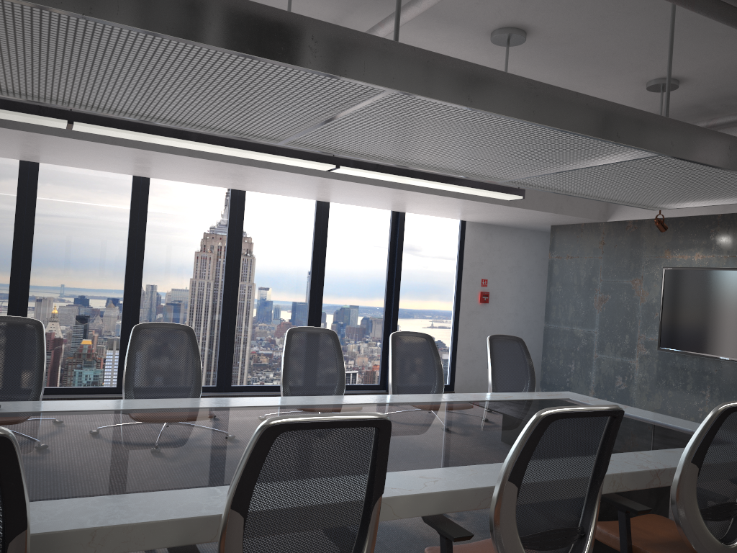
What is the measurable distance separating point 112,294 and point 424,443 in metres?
5.27

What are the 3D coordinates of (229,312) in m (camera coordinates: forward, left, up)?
(7.90, 1.72, -0.44)

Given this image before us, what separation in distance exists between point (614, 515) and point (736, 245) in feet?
13.5

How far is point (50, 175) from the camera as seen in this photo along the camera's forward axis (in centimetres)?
697

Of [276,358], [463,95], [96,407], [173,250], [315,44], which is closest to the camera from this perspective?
[315,44]

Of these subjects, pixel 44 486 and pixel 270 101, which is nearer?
pixel 44 486

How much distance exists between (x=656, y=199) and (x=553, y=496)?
326 centimetres

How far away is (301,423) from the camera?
1.64 metres

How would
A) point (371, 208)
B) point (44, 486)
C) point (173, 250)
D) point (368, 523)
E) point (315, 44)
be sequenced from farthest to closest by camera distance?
point (371, 208), point (173, 250), point (315, 44), point (44, 486), point (368, 523)

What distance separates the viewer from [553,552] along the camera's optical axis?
2312 millimetres

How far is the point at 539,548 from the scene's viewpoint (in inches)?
87.2

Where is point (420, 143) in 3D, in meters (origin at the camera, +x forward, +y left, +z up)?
(3.55, -0.29, 0.74)

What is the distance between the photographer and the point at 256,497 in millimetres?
1775

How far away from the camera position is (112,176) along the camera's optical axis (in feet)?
23.8

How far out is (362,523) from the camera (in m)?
1.92

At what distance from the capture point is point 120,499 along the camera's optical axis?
209 cm

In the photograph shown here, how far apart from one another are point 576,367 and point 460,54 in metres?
5.00

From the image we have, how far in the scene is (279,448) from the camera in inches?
68.6

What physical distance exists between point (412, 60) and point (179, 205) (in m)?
5.59

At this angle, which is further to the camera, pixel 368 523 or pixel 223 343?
pixel 223 343

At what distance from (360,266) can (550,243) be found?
2735 millimetres

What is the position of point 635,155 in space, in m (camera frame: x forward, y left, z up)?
(3.45, -1.44, 0.65)

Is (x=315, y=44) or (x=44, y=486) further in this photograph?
(x=315, y=44)
